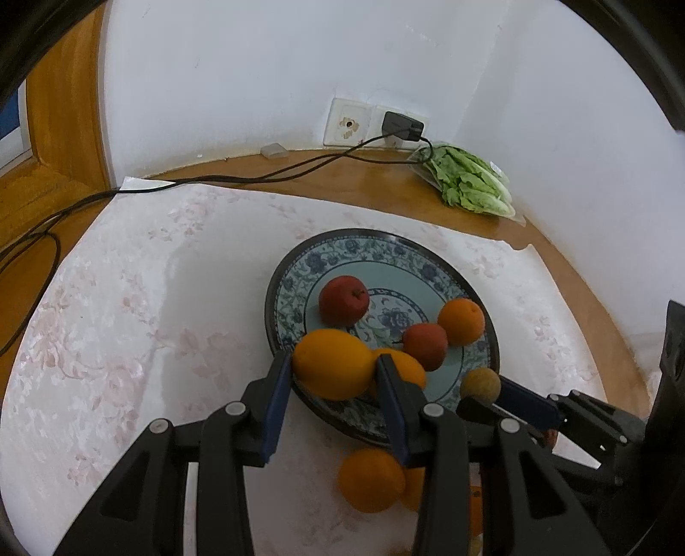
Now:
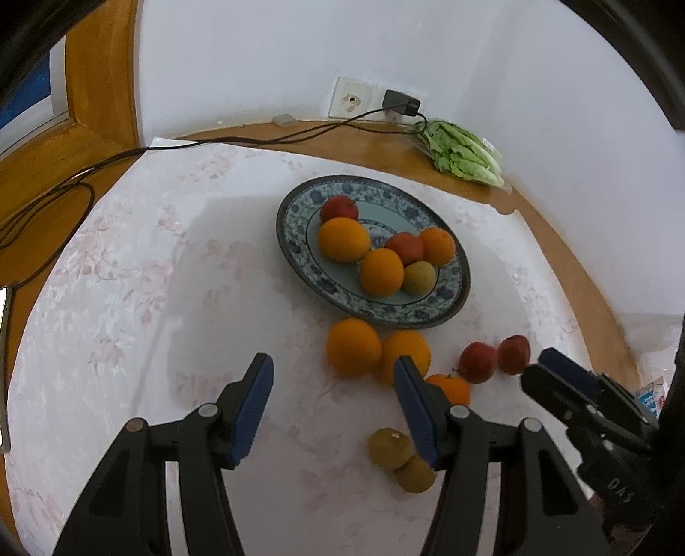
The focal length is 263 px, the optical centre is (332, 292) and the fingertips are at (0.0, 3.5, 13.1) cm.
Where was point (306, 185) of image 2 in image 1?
[301, 248]
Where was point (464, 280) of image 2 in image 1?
[493, 356]
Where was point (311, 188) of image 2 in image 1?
[308, 251]
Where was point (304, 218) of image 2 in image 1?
[301, 297]
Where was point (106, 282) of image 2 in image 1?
[71, 382]
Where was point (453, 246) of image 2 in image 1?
[482, 321]
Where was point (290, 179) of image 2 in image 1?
[281, 231]
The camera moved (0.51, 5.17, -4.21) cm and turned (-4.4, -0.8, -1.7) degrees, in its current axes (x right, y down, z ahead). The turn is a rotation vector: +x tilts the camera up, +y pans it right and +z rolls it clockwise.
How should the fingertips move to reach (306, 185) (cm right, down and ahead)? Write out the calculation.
Match in image 1: (301, 248)
Lens distortion: too large to triangulate
Depth ≈ 22.9 cm
Right of the camera ≈ -2.4 cm
Down from the camera ≈ -9.9 cm
From the fingertips = (right, down, depth) − fingertips = (-2.4, -9.9, 22.9) − (0.0, 3.5, 13.1) = (-2.4, -13.4, 9.8) cm
Would the fingertips close on that exact spot? no
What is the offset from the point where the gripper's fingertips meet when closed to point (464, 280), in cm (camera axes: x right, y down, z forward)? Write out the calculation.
Match in image 1: (493, 356)
Lens distortion: too large to triangulate
Depth ≈ 21.1 cm
Right of the camera ≈ 11.7 cm
Down from the camera ≈ -1.0 cm
From the fingertips = (right, down, depth) − fingertips = (11.7, -1.0, 21.1) − (0.0, 3.5, 13.1) = (11.7, -4.5, 8.0) cm
Would the fingertips close on that exact spot? no
